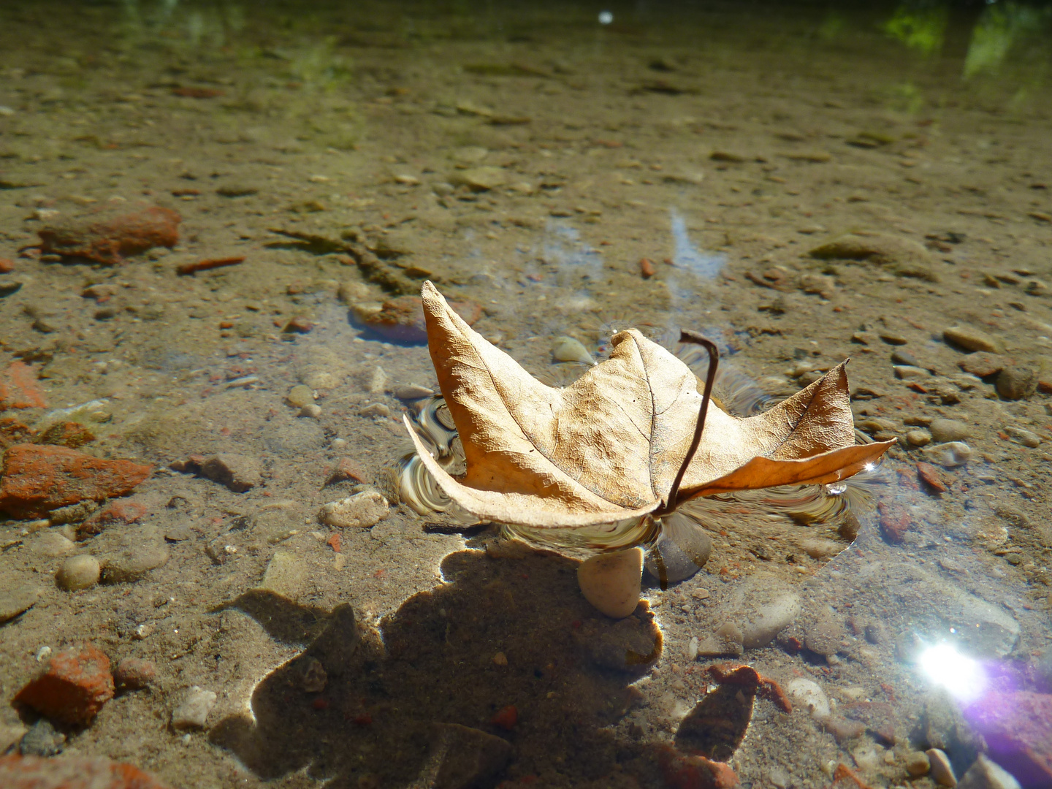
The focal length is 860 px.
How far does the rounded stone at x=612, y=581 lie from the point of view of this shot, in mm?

about 256 millimetres

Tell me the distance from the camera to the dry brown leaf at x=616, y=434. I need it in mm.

about 270 millimetres

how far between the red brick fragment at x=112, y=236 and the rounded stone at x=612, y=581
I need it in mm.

about 330 millimetres

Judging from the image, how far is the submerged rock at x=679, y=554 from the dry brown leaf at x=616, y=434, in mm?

about 43 millimetres

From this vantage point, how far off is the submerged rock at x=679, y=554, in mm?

about 271 millimetres

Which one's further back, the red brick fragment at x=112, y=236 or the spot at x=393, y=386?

the red brick fragment at x=112, y=236

